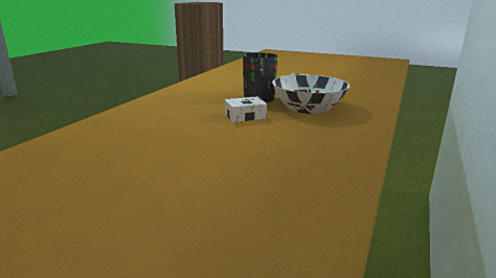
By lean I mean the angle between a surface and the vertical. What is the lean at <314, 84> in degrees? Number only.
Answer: 30
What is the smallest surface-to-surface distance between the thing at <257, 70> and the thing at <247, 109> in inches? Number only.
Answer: 2.7
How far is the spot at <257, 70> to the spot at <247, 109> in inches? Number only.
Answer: 6.1
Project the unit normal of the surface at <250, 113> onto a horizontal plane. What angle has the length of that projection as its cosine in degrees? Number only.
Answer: 0
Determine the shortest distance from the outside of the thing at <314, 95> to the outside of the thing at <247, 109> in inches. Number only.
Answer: 1.9
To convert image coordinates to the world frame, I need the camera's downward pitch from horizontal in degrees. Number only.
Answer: 22
